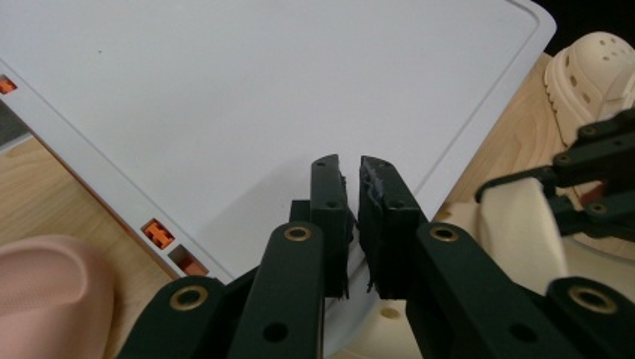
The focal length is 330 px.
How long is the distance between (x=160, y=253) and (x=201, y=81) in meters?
0.073

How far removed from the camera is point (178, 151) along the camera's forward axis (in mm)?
113

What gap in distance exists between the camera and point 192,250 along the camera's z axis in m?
0.094

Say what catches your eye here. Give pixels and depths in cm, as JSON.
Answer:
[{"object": "lid", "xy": [262, 90], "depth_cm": 13.4}]

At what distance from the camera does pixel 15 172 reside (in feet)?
0.905

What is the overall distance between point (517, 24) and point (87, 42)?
0.219m

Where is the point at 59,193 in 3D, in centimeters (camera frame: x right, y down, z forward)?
(-21.7, 1.3, 27.1)

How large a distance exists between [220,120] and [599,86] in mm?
435

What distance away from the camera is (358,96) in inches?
5.49

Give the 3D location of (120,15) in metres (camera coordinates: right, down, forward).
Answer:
(-0.087, -0.073, 0.143)

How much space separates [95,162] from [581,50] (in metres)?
0.523

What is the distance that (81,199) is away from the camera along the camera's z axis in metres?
0.271

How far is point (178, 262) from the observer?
3.71 inches

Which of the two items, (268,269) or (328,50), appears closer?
(268,269)

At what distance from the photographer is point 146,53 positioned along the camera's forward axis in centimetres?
13.5

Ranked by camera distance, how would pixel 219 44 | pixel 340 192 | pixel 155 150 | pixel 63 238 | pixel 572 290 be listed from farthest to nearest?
1. pixel 63 238
2. pixel 219 44
3. pixel 155 150
4. pixel 340 192
5. pixel 572 290

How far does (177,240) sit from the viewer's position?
3.74 inches

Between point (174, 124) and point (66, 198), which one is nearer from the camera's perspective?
point (174, 124)
